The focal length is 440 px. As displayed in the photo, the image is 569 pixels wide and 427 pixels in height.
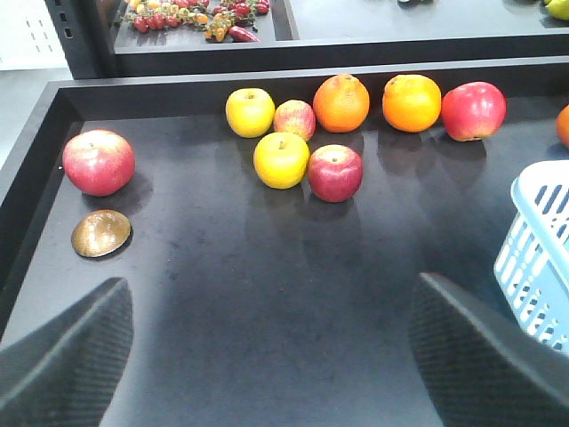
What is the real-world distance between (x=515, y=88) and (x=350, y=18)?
1.358 feet

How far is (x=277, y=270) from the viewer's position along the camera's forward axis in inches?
21.43

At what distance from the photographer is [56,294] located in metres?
0.520

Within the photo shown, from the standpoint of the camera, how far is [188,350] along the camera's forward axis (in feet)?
1.549

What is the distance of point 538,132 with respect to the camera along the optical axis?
744 mm

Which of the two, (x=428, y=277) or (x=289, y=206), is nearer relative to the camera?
(x=428, y=277)

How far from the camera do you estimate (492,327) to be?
0.088 meters

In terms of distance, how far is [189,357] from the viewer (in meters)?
0.467

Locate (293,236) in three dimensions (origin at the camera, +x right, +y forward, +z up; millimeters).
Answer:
(27, 584, -57)

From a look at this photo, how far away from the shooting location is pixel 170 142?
0.727 meters

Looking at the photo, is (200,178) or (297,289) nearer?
(297,289)

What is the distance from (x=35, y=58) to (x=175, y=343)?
4.151 ft

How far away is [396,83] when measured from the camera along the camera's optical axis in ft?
2.300

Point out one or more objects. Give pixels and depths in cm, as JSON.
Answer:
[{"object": "black tabletop", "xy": [266, 267], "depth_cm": 54.9}]

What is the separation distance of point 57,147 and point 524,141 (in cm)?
74.7

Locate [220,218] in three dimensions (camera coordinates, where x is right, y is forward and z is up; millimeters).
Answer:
(-72, 606, -35)

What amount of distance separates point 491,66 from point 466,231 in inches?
13.40

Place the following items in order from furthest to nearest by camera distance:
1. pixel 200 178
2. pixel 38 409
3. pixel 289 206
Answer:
pixel 200 178 > pixel 289 206 > pixel 38 409
